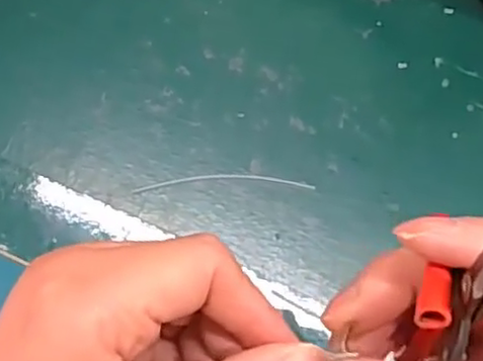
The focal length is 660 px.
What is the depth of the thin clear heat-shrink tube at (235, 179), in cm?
31.7
